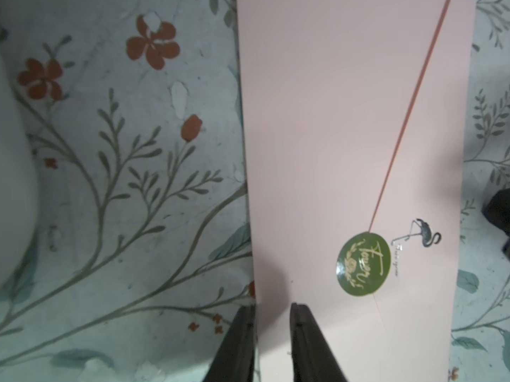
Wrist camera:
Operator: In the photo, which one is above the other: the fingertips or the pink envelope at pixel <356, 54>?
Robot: The pink envelope at pixel <356, 54>
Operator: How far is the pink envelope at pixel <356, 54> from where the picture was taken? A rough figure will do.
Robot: 4 in
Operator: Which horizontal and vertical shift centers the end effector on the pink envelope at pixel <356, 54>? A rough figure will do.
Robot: 1 in right, 3 in up
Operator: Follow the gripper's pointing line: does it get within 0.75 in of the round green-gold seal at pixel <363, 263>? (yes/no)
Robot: No
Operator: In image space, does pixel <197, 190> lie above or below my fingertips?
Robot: Above
